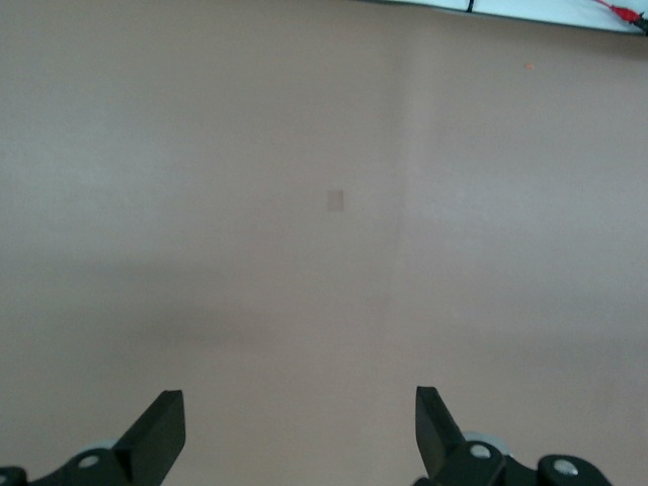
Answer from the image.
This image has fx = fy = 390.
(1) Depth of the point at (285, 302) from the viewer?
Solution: 56.5 centimeters
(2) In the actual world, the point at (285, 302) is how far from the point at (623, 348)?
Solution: 51.8 centimeters
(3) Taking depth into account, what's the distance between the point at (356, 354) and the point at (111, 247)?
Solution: 38.2 centimeters
